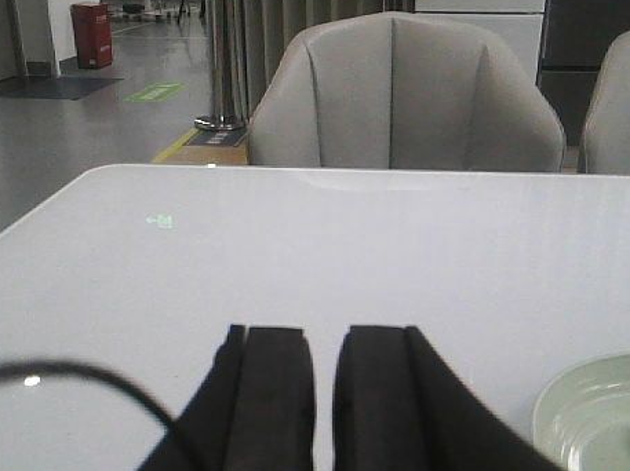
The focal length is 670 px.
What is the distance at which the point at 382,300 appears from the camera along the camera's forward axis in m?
0.55

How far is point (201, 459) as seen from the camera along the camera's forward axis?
79 mm

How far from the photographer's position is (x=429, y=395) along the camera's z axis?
0.297 ft

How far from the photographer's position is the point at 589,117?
105.0cm

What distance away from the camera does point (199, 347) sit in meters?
0.49

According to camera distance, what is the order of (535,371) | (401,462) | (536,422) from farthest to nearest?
(535,371)
(536,422)
(401,462)

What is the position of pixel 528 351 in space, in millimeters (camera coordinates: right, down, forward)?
(150, 82, 478)

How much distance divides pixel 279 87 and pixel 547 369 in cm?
73.4

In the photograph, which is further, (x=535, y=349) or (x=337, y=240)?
(x=337, y=240)

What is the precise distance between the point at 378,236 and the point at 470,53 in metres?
0.54

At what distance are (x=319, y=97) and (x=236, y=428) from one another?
41.06 inches

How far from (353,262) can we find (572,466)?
11.79 inches

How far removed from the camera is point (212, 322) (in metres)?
0.52

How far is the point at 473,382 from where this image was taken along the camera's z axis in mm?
444

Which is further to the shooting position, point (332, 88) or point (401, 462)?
point (332, 88)

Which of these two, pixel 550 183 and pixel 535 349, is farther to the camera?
pixel 550 183

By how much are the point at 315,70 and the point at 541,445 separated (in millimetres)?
842

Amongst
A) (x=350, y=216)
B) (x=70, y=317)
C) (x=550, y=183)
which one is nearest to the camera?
(x=70, y=317)

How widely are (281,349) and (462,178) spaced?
30.60 inches

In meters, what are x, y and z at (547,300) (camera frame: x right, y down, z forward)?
(0.188, 0.053, 0.547)

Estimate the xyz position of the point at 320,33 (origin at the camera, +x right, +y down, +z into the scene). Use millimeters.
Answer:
(9, -339, 1126)

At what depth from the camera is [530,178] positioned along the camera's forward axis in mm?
850

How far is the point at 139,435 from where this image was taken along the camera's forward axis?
0.40 meters
